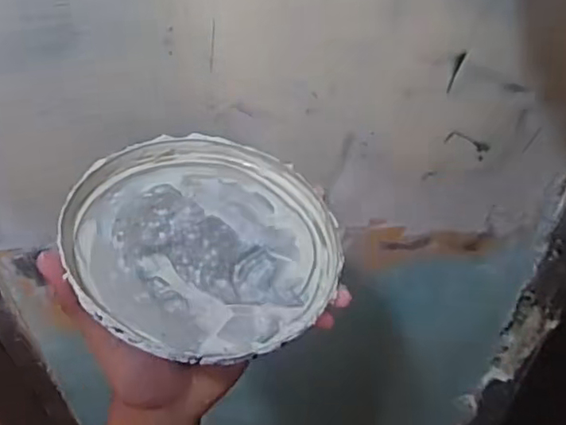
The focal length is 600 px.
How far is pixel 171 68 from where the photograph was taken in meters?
0.453

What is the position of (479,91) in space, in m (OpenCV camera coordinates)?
(0.159, -0.099, 0.521)

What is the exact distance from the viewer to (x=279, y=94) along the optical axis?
0.485 m

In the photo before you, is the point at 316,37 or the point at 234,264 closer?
the point at 234,264

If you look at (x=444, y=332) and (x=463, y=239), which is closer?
(x=463, y=239)

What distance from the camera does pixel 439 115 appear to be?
0.533 meters

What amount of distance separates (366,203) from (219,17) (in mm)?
245

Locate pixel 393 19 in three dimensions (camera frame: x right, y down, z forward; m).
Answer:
(0.079, -0.142, 0.458)

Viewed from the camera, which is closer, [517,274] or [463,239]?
[463,239]

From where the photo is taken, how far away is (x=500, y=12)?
46.5 centimetres

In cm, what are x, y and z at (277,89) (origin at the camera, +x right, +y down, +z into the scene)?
(-0.6, -9.7, 48.2)

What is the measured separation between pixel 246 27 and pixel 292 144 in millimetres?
119

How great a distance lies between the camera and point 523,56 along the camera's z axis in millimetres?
497

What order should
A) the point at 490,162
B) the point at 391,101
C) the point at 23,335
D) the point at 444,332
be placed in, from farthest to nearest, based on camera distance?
the point at 444,332, the point at 23,335, the point at 490,162, the point at 391,101

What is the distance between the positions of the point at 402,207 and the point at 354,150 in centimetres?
9.3

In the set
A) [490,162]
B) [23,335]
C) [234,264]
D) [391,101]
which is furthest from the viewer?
[23,335]

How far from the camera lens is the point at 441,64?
1.621ft

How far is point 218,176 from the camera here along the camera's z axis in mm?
376

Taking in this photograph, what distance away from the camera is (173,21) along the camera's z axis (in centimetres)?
42.4

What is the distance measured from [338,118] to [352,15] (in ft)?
0.303

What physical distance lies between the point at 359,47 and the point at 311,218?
0.556 feet

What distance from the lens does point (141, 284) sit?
0.312 metres

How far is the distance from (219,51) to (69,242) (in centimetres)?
20.2
